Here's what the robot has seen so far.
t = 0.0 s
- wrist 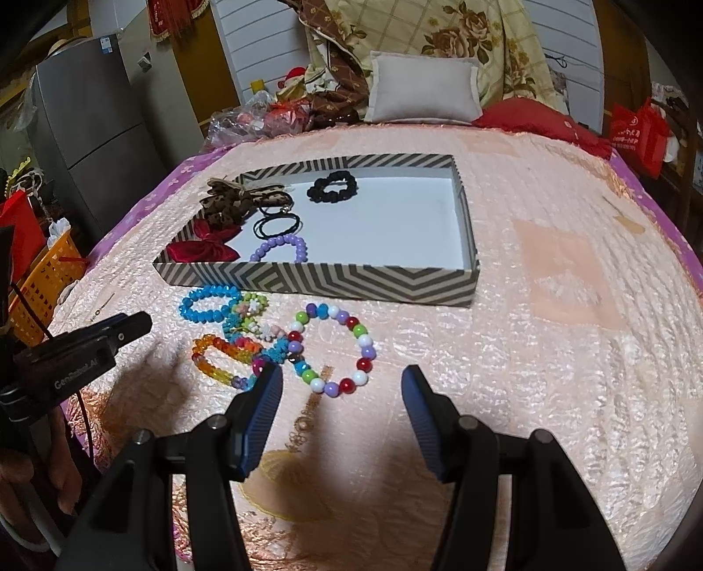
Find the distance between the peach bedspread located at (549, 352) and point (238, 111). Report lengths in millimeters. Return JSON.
{"estimate_mm": 1220}

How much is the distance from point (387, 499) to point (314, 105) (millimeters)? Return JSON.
{"estimate_mm": 1087}

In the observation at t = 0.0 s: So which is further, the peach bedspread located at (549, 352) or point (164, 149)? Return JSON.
{"estimate": "point (164, 149)"}

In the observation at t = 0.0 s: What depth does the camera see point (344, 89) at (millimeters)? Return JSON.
{"estimate_mm": 765}

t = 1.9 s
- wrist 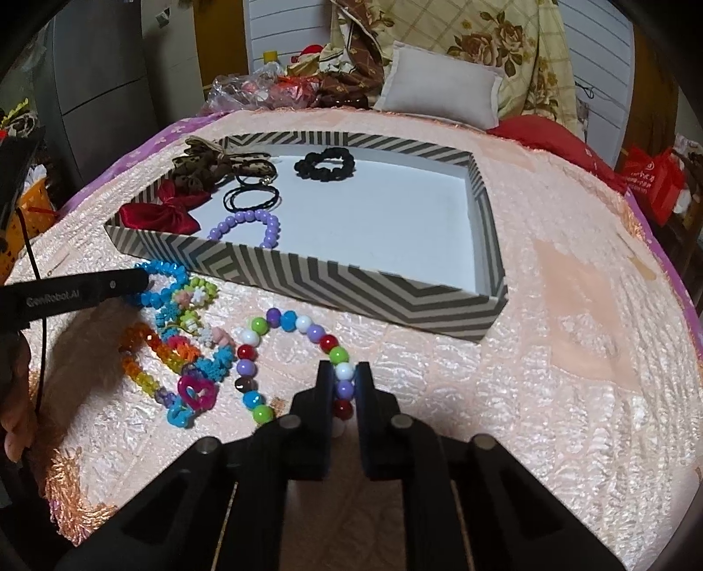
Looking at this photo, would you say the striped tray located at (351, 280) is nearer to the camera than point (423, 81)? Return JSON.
{"estimate": true}

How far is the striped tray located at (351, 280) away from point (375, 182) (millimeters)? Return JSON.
{"estimate_mm": 170}

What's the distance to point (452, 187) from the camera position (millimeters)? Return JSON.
{"estimate_mm": 251}

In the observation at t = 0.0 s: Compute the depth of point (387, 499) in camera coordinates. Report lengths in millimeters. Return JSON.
{"estimate_mm": 112}

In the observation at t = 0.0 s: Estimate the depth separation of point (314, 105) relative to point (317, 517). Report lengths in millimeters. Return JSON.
{"estimate_mm": 695}

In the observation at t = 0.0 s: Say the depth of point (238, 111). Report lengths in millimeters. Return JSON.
{"estimate_mm": 852}

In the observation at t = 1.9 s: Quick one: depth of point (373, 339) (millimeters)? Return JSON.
{"estimate_mm": 142}

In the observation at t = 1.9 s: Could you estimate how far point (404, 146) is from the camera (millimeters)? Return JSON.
{"estimate_mm": 265}

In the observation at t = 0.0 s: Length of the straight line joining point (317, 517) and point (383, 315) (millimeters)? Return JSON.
{"estimate_mm": 143}

